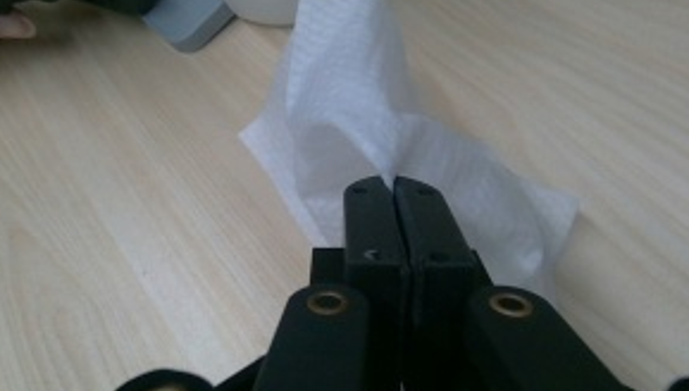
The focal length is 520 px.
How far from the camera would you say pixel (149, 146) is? Estimated at 24.4 cm.
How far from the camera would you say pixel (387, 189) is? Estimated at 11.1 cm.
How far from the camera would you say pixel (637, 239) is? Estimated at 18.4 cm.
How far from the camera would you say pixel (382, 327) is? Estimated at 7.9 cm.
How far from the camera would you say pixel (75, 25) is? Estimated at 29.2 cm.
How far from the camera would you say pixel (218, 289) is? Estimated at 20.7 cm.
